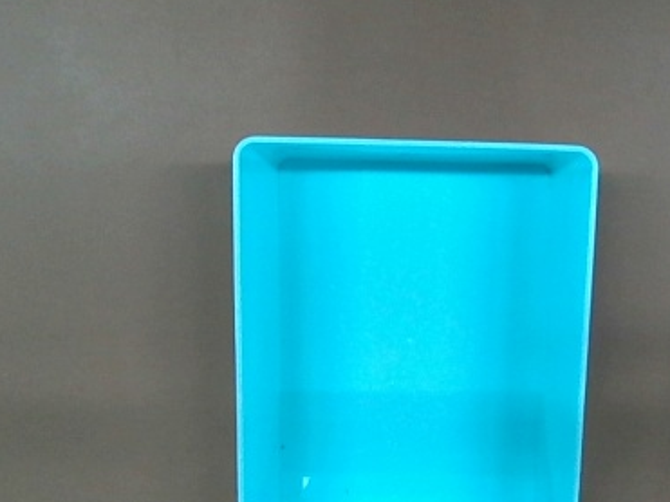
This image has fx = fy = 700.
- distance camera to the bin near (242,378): 48.4cm
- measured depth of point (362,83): 55.4cm
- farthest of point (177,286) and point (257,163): point (177,286)
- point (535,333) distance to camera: 55.0cm
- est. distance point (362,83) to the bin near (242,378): 24.3cm
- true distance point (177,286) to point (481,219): 24.9cm
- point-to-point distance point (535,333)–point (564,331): 5.0cm
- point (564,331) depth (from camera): 50.0cm
